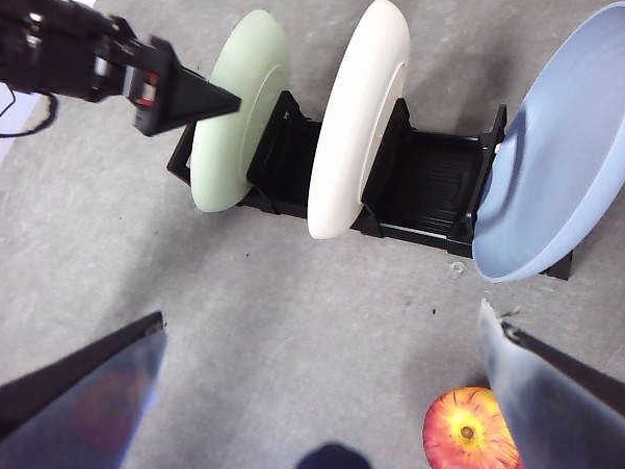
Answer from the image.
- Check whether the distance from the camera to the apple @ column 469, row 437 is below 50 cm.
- Yes
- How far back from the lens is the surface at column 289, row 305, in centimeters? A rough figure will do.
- 48 cm
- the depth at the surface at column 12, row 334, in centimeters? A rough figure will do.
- 64 cm
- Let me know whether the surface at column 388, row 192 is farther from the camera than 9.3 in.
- Yes
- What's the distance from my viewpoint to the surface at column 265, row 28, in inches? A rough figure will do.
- 16 in
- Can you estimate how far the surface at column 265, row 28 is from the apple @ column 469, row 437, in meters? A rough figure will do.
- 0.35 m
